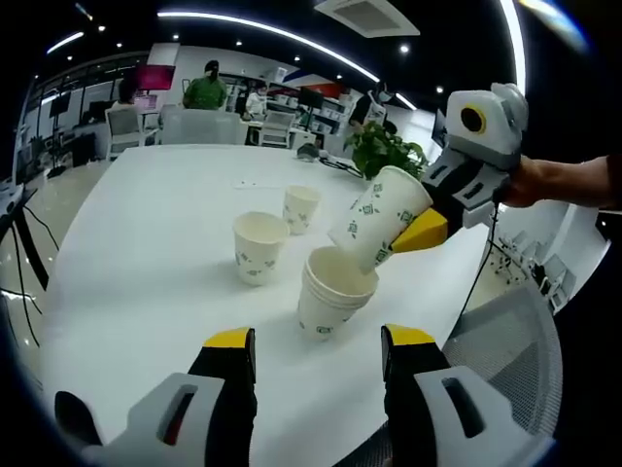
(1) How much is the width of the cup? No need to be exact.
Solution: 0.05 m
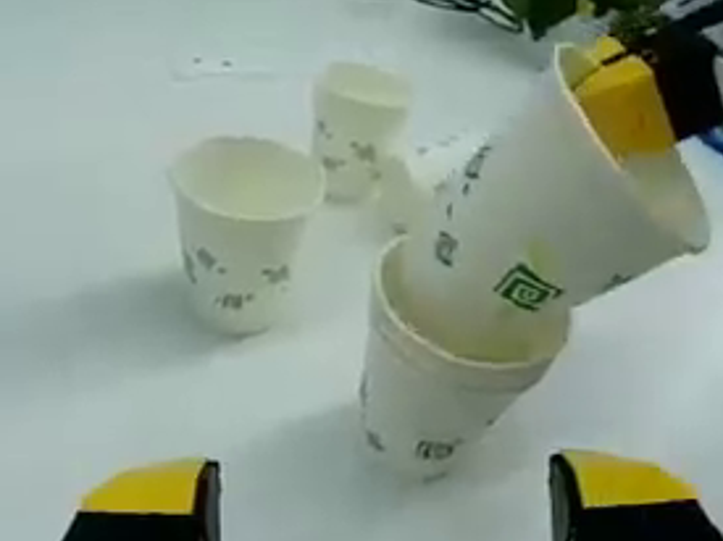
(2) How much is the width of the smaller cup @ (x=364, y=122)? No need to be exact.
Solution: 0.06 m
